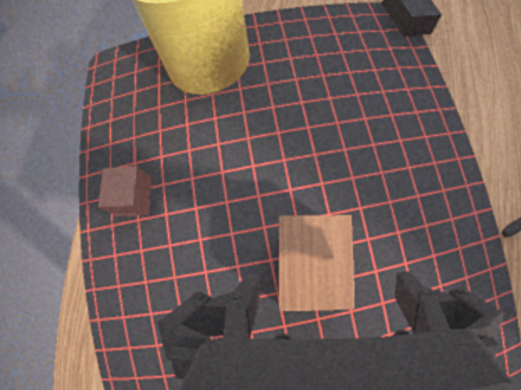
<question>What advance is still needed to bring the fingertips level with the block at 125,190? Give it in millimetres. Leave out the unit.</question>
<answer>63</answer>
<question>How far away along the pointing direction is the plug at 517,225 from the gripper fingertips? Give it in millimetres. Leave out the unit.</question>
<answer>86</answer>
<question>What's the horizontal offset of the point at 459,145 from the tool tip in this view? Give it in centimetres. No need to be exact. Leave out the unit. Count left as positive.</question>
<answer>-12</answer>
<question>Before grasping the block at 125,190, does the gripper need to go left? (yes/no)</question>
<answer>yes</answer>
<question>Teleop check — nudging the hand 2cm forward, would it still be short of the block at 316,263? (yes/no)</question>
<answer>yes</answer>
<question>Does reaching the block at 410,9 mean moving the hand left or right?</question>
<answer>right</answer>
